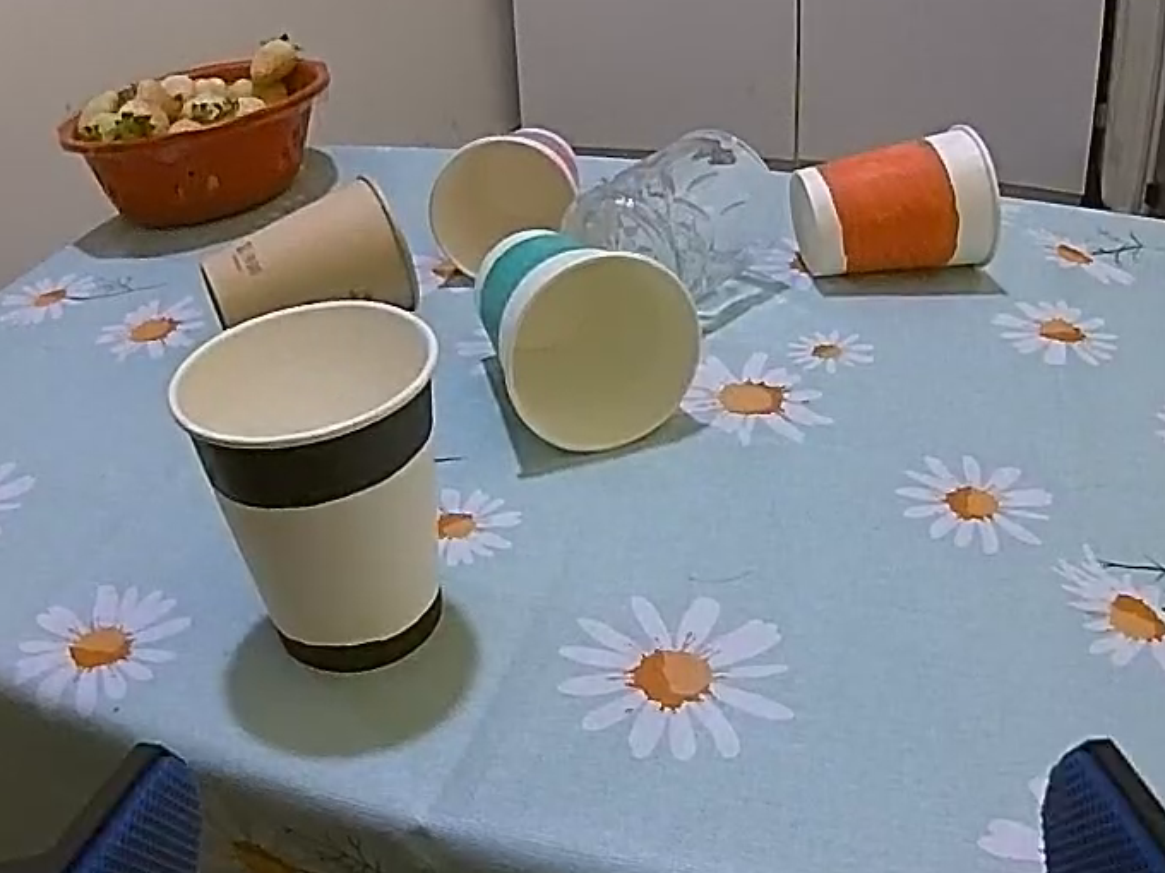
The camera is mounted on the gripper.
<question>Which of the black-and-white cup at pixel (288, 485) or the teal-sleeved cup at pixel (593, 331) sits with a smaller gap to the image's upper border?</question>
<answer>the teal-sleeved cup</answer>
<question>A gripper sweeps horizontally across the image from the left edge to the right edge. Which does it pass first, the black-and-white cup at pixel (288, 485) or the orange-sleeved cup at pixel (907, 207)?</question>
<answer>the black-and-white cup</answer>
<question>Which image direction, right or left, takes a centred tool toward the black-and-white cup at pixel (288, 485)?</question>
<answer>left</answer>
<question>If the frame were rotated by two half-turns, where would the teal-sleeved cup at pixel (593, 331) sit relative to the orange-sleeved cup at pixel (907, 207), left or right?</question>
<answer>left</answer>
<question>With a gradient filter shading the lower part of the frame, which of the black-and-white cup at pixel (288, 485) or the teal-sleeved cup at pixel (593, 331) receives heavier shading?</question>
<answer>the black-and-white cup</answer>
